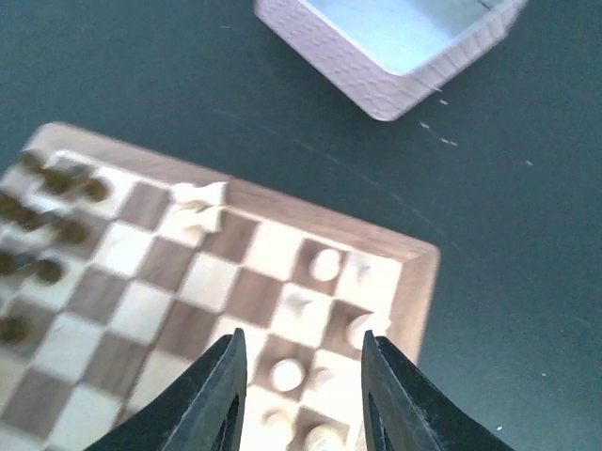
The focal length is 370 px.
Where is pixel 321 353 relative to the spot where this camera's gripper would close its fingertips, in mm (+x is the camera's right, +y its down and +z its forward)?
(10, 38, 112)

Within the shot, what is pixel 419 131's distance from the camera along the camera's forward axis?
0.294m

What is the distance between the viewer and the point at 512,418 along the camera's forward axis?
0.720 ft

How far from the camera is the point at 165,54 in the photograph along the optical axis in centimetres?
31.6

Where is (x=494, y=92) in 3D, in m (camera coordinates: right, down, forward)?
(0.163, -0.115, 0.311)

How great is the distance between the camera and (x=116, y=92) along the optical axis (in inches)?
11.80

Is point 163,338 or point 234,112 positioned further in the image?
point 234,112

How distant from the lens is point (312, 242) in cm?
23.0

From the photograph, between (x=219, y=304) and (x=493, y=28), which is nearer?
(x=219, y=304)

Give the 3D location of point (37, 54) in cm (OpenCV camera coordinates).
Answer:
(-22.7, -14.8, 31.2)

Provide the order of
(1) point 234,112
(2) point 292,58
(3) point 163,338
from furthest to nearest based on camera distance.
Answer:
(2) point 292,58 → (1) point 234,112 → (3) point 163,338

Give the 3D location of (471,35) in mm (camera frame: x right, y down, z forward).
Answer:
(127, -145, 274)

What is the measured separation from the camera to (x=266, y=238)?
0.230 meters

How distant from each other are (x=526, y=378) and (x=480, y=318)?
0.142 feet

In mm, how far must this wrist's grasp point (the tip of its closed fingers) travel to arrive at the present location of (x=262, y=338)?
119

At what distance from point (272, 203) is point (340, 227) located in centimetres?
4.6

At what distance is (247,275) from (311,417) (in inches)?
3.38

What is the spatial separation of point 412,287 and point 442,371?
0.188 feet

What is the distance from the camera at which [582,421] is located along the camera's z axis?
0.723 feet

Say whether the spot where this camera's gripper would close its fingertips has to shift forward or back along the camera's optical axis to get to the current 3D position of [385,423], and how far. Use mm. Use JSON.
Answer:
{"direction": "back", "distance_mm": 24}

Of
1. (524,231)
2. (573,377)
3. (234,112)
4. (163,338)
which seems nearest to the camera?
(163,338)

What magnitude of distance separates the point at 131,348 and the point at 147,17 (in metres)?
0.292

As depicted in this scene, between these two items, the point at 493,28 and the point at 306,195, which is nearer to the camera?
the point at 306,195

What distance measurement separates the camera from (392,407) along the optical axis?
6.5 cm

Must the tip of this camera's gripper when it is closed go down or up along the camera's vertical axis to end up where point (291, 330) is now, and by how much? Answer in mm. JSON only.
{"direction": "down", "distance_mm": 26}

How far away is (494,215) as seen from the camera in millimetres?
268

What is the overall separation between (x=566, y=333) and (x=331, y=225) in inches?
6.70
